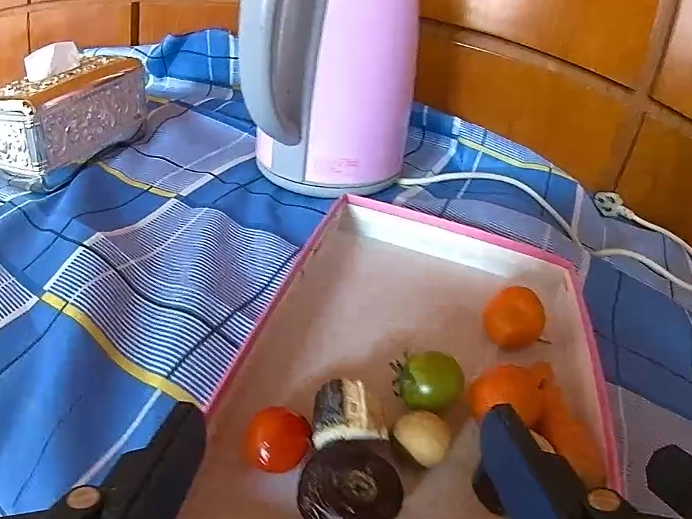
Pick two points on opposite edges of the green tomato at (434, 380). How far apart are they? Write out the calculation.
True size ≈ 3.5 cm
Edge pixels: (393, 385), (463, 378)
Size in the image = √((463 − 393)² + (385 − 378)²) = 70 px
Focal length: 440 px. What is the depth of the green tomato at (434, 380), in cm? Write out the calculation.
Depth = focal length × true size ÷ size in the image = 440 × 3.5 ÷ 70 = 22.0 cm
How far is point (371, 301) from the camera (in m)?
0.282
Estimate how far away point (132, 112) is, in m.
0.425
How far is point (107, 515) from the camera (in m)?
0.066
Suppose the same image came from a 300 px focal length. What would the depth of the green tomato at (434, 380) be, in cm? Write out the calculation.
Depth = focal length × true size ÷ size in the image = 300 × 3.5 ÷ 70 = 15.0 cm
